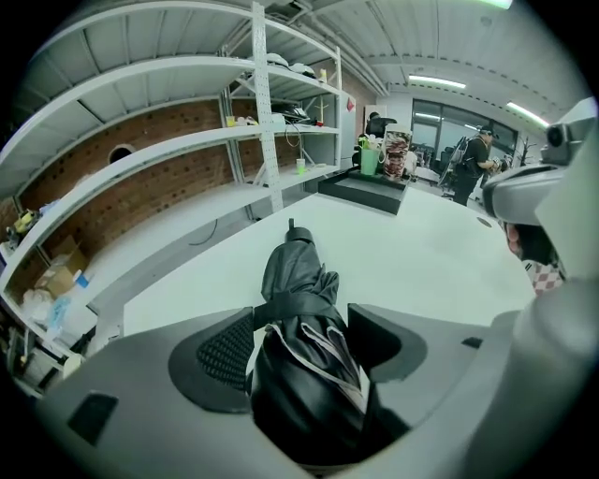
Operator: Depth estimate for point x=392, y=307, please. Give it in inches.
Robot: 5.2 in.
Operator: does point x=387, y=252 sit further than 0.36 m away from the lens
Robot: No.
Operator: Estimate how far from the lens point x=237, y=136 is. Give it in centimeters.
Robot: 65.9 cm.
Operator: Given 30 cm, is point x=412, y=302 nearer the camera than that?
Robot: Yes.
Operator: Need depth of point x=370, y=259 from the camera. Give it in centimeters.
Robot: 19.1 cm.
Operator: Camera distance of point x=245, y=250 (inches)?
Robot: 8.8 in.
